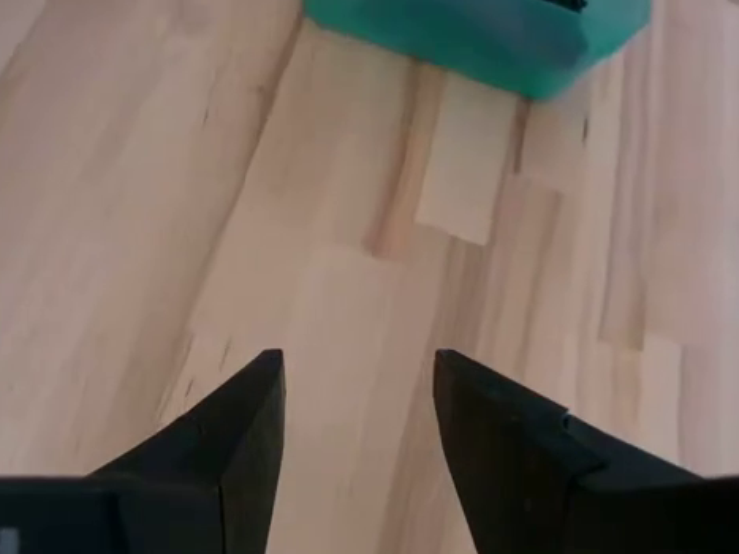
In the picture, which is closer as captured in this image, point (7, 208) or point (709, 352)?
point (7, 208)

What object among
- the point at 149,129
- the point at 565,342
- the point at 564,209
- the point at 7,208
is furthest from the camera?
the point at 564,209

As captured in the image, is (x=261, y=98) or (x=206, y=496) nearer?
(x=206, y=496)

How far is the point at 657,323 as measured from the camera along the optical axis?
0.298m

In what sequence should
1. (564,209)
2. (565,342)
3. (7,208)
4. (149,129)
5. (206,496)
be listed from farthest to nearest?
1. (564,209)
2. (565,342)
3. (149,129)
4. (7,208)
5. (206,496)

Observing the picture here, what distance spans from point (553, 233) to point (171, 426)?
0.887 feet

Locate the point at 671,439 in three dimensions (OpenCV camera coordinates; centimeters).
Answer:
(15.5, 8.4, 27.8)

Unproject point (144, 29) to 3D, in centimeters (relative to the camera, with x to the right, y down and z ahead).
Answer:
(-12.7, -14.1, 27.8)

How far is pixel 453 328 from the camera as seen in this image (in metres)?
0.267

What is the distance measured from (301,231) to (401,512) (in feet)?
0.467

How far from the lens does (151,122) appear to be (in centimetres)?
26.2

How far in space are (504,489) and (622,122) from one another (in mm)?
322

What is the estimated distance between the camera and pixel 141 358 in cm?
22.5

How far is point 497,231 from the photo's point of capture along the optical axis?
292 millimetres

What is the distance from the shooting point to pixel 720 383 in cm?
29.5

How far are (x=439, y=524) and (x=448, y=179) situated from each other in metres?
0.178

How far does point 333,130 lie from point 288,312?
0.108 meters

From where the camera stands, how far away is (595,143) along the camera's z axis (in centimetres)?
32.8

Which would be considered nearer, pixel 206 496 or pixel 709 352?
pixel 206 496

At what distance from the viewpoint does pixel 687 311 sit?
1.002ft

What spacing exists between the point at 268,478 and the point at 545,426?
44mm

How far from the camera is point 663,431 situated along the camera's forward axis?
0.912ft

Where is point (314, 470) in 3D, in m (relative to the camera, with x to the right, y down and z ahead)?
(-0.025, 0.088, 0.229)
